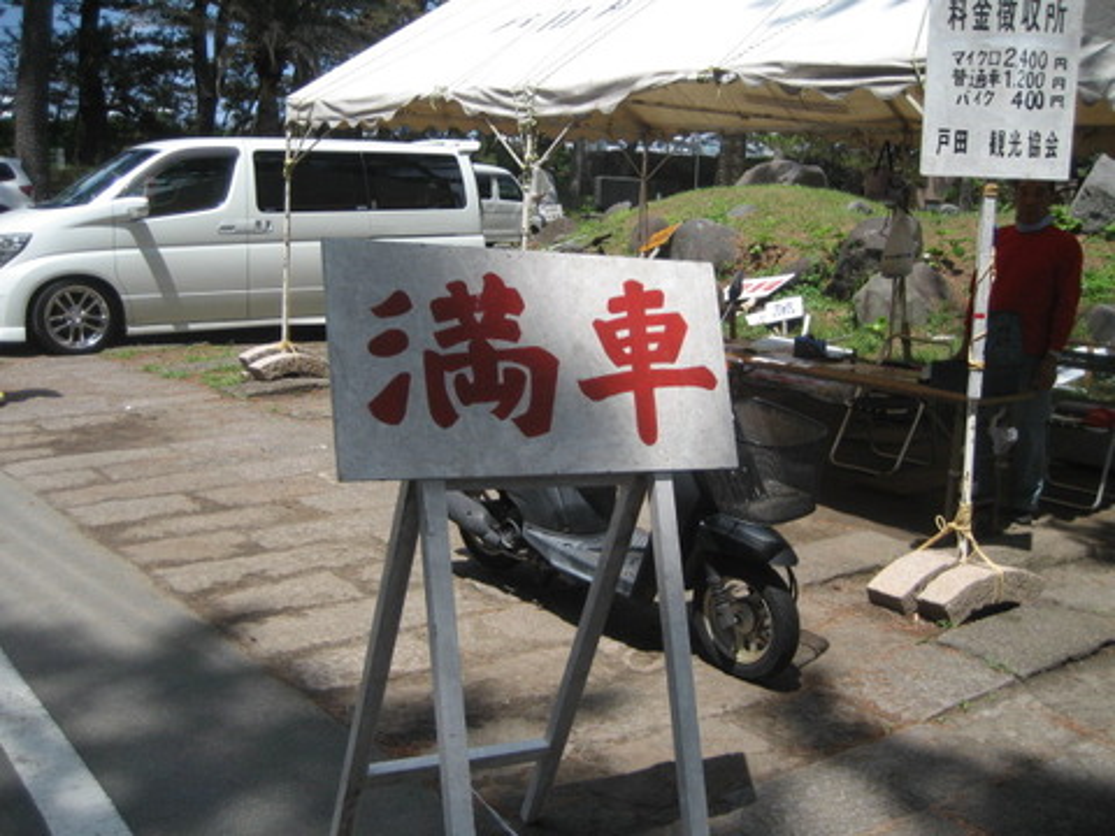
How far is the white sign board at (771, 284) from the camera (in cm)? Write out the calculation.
Edges: (742, 284), (795, 277)
Real size ≈ 38.6 cm
Size in the image = √((795 - 742)² + (284 - 277)²) = 53 px
Focal length ≈ 1160 px
Depth = focal length × real size / size in the image = 1160 × 38.6 / 53 = 844.8 cm
